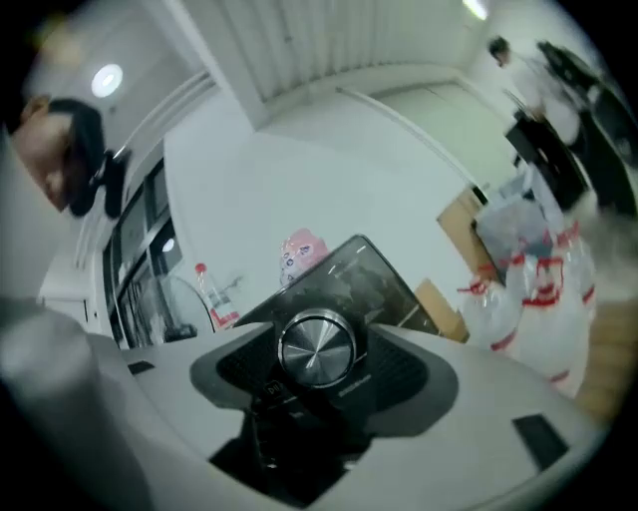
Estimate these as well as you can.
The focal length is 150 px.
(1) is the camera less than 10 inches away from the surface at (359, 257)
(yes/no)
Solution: yes
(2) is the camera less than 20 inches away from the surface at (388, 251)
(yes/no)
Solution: no
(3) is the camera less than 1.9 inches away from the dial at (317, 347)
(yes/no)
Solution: no
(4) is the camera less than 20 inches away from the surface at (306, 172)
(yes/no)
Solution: no
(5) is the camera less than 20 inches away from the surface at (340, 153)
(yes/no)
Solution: no
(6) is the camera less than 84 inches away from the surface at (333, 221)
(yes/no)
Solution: yes
